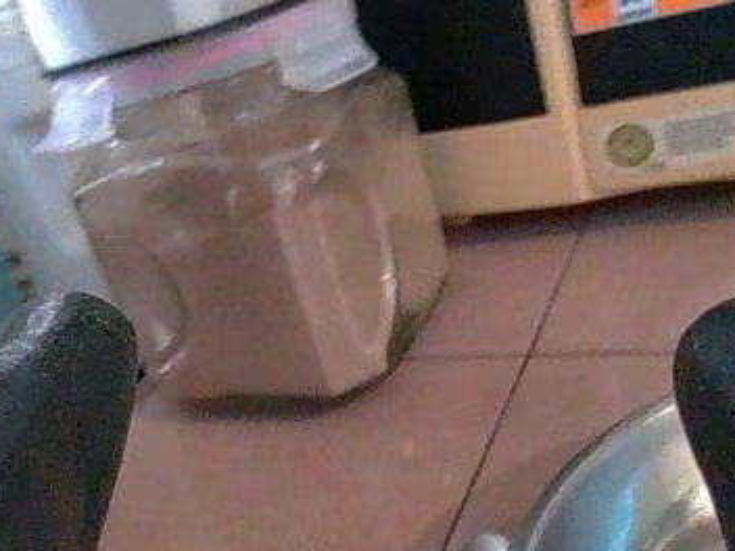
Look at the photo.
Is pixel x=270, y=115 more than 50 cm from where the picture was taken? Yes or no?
no

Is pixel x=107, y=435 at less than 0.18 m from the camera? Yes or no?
yes

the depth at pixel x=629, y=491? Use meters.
Close to 0.208 m.

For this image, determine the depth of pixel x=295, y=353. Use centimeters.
Estimated at 30.7 cm.

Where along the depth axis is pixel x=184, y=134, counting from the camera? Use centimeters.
Its depth is about 28.5 cm.

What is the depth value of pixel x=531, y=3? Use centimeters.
Approximately 35.4 cm.

